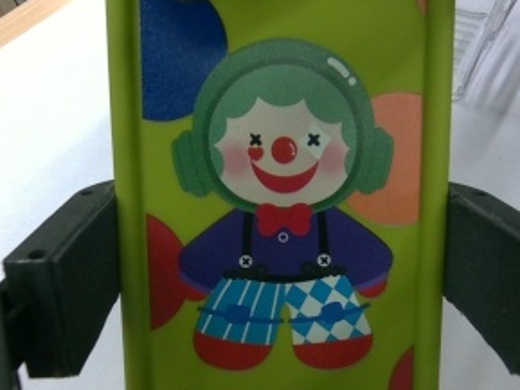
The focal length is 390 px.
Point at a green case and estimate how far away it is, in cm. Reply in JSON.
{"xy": [279, 79], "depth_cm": 7.7}
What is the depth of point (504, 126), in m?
0.23
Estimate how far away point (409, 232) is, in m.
0.08
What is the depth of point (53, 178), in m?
0.25
